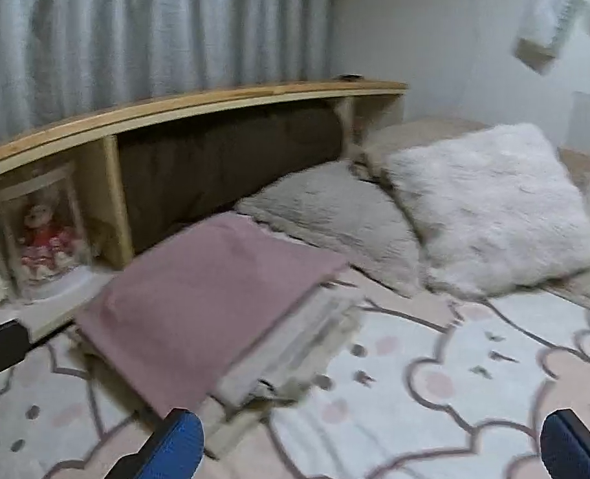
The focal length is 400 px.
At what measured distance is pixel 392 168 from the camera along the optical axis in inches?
31.94

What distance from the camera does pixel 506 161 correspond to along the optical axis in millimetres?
694

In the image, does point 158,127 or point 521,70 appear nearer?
point 158,127

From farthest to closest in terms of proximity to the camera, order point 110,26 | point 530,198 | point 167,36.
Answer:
point 167,36, point 110,26, point 530,198

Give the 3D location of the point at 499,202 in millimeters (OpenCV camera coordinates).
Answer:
(371, -78, 664)

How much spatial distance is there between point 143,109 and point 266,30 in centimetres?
69.8

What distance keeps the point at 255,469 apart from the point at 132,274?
309 millimetres

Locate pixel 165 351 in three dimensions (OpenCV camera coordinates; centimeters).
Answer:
(-15.5, 12.4, 43.7)

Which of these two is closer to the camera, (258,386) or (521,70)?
(258,386)

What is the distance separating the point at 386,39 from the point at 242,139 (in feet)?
2.545

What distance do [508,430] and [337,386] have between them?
0.753ft

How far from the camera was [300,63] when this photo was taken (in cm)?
129.3

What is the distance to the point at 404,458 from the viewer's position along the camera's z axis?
379 millimetres

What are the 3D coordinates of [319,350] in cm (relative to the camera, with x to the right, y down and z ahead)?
(3.0, 14.5, 50.7)

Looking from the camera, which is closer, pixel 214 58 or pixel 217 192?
pixel 217 192

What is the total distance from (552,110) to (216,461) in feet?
4.037

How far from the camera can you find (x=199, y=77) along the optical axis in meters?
1.015

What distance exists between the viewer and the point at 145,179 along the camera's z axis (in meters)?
0.670

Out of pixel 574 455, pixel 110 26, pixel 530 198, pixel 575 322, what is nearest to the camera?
pixel 574 455

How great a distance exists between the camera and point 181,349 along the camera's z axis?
0.436 metres

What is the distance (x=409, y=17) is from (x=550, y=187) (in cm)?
85.3

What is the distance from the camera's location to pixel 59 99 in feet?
2.444

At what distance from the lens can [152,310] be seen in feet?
1.580
